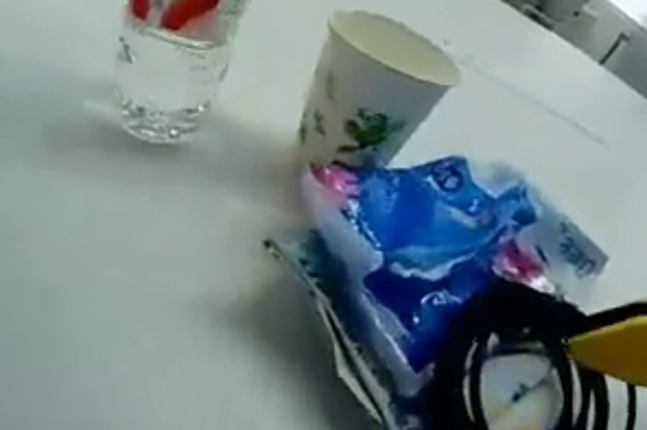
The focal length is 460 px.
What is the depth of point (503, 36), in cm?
74.4
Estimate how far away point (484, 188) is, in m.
0.262
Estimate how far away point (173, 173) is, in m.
0.203
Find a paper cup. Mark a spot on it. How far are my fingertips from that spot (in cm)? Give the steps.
Where the fingertips would meet: at (382, 414), depth ≈ 12.4 cm
Paper cup: at (383, 75), depth ≈ 19.5 cm
Forward = object depth − fingertip depth = 19.5 − 12.4 = 7.1 cm
Right of the fingertips ≈ -0.1 cm
Down from the fingertips ≈ -12.1 cm
Straight-line distance = √(forward² + right² + down²) = √(7.1² + (-0.1)² + (-12.1)²) = 14.0 cm
